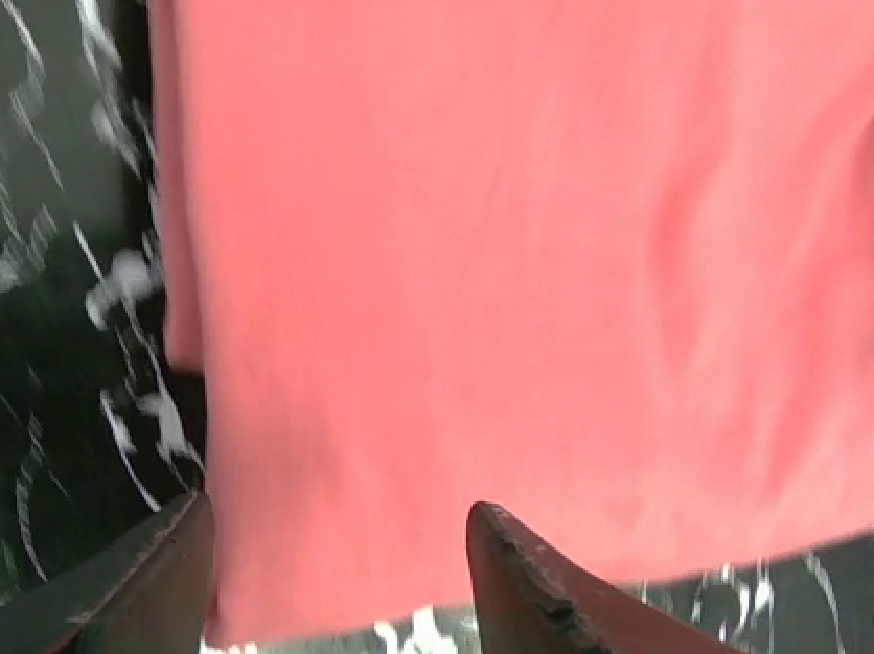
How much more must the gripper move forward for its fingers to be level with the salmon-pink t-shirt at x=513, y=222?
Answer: 3.8 inches
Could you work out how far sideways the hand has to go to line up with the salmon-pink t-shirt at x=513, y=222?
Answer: right by 1.7 inches
